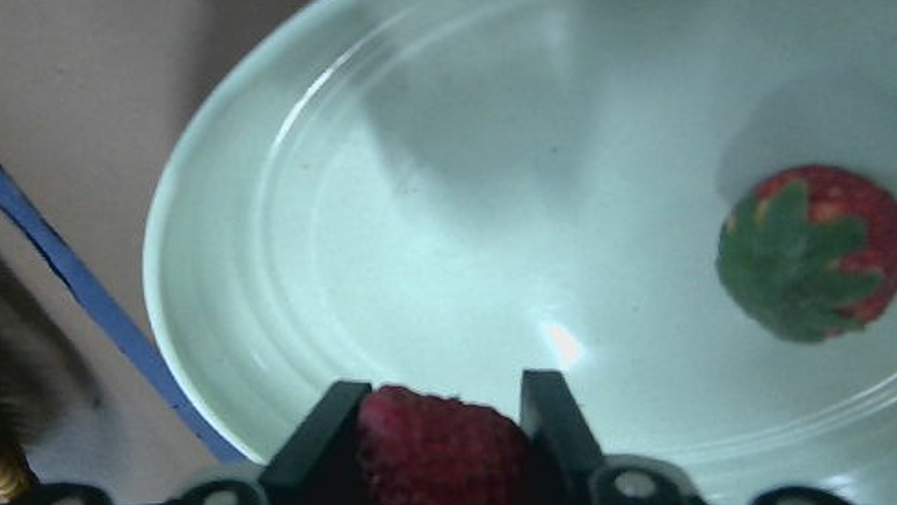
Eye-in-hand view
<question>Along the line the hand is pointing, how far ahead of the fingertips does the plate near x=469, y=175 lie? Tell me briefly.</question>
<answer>0.015 m more.</answer>
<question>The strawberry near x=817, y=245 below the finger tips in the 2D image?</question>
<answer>No.</answer>
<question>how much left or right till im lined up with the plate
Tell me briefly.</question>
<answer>0.005 m right, approximately.</answer>
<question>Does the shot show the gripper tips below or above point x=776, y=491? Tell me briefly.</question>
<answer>In the shot, the gripper tips are above point x=776, y=491.</answer>
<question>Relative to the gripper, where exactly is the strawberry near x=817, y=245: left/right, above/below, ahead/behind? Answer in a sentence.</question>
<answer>The move is 0.062 m right, 0.035 m up and 0.009 m back.</answer>
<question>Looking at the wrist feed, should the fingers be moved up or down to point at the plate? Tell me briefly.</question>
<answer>Up.</answer>
